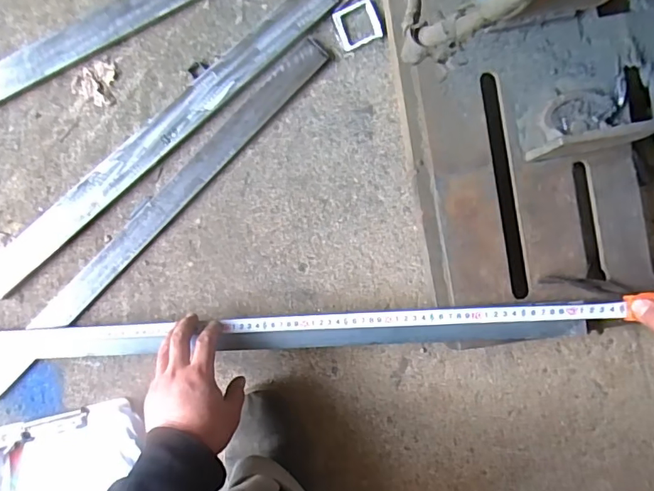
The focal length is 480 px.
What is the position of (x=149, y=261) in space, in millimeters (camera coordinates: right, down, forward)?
(-240, 22, 632)

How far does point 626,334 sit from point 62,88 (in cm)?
79.7

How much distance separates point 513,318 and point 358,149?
0.279 m

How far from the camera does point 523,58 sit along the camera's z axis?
1.956 feet

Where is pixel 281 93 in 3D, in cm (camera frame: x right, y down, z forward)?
(-6.2, -19.7, 64.9)

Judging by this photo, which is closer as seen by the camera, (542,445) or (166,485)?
(166,485)

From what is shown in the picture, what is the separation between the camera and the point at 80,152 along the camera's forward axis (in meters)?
0.641

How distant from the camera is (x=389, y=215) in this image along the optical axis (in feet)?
2.115

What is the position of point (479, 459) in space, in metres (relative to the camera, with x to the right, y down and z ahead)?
(0.192, 0.273, 0.618)

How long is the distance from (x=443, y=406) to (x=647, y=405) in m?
0.244

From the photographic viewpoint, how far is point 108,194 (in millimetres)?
621

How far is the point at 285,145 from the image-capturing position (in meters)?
0.650

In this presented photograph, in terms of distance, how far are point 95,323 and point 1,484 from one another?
0.253m

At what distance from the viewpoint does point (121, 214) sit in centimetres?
63.6

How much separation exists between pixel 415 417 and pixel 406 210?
266mm

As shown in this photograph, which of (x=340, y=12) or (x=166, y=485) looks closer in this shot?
(x=166, y=485)

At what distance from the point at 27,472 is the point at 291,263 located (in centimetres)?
45.7

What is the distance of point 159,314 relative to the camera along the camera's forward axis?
2.058ft

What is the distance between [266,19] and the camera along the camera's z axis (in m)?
0.655

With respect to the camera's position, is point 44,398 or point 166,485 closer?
point 166,485

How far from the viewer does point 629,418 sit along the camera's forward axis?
62.5cm
